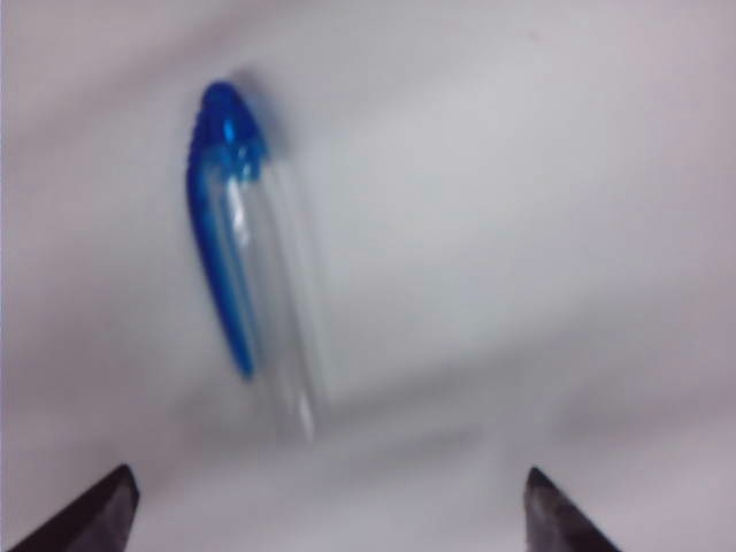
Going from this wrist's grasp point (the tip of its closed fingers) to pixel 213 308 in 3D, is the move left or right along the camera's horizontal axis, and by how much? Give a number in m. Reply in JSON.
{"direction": "left", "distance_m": 0.023}

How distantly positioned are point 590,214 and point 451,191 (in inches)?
1.03

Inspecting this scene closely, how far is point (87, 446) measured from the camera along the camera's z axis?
0.12m

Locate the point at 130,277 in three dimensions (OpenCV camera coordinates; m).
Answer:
(-0.046, 0.000, 0.098)

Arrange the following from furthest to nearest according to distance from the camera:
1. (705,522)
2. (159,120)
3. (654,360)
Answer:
(705,522) > (654,360) > (159,120)

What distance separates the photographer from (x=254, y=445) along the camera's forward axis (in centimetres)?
11.7

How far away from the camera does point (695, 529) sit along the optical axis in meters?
0.13

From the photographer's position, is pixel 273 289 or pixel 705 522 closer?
pixel 273 289

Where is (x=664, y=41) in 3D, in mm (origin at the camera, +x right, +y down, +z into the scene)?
(45, -37, 82)

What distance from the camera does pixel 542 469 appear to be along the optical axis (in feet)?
0.40

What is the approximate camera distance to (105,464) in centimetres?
11.8

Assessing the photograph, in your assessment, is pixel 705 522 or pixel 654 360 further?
pixel 705 522

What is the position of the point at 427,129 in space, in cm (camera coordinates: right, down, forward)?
(0.8, -2.5, 8.7)

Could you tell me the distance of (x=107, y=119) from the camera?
0.278ft

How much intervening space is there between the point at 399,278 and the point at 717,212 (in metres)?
0.06

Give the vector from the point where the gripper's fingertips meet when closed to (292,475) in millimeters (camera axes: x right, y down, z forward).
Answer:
(-10, 8, 26)

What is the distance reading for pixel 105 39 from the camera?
0.08m

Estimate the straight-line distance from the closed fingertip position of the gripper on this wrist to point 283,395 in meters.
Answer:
0.02

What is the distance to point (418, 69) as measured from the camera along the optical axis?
8.3cm

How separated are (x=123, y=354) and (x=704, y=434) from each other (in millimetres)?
128

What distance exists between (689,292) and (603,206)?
0.03m

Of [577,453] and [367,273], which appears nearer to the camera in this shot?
[367,273]

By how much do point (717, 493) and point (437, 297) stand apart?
0.09 meters

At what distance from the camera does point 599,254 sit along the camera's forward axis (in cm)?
9.9

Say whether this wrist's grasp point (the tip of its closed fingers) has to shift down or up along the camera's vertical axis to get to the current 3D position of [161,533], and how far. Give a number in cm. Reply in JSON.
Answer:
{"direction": "down", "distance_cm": 2.4}

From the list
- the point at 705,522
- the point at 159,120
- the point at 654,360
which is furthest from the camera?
the point at 705,522

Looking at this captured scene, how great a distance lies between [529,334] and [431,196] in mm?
36
